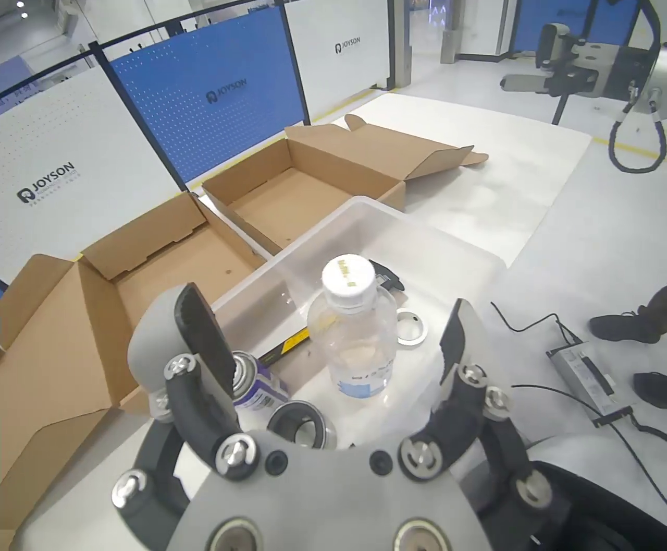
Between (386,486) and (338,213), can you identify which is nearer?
(386,486)

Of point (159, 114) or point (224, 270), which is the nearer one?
point (224, 270)

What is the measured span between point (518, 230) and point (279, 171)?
488mm

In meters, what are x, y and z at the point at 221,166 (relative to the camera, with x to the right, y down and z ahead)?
(-1.037, -1.166, 2.375)

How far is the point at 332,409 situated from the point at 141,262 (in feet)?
1.422

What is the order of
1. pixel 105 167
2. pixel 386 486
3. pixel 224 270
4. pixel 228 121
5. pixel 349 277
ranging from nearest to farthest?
1. pixel 386 486
2. pixel 349 277
3. pixel 224 270
4. pixel 105 167
5. pixel 228 121

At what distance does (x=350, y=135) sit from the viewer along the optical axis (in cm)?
59.4

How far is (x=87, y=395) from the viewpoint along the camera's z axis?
252 mm

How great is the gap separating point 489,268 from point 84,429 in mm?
424

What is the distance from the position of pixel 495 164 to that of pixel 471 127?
178 millimetres

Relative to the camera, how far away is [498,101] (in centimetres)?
242.2

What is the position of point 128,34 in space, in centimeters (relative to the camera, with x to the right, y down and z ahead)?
(-140.3, -176.9, 154.3)

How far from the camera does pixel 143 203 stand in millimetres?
2086

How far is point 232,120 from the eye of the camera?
2.202 meters

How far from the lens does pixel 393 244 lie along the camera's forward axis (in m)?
0.341

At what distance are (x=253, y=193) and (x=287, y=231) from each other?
16.9cm

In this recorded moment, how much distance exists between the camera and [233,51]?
6.244ft

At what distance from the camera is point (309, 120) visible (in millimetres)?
2734

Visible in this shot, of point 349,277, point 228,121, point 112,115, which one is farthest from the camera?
point 228,121

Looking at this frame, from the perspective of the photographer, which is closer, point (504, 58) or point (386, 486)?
point (386, 486)

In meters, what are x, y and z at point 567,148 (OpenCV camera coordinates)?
(0.511, -0.296, 0.490)

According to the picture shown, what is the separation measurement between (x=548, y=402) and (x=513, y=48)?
4.893 metres

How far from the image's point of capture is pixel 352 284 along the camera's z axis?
13.3 cm
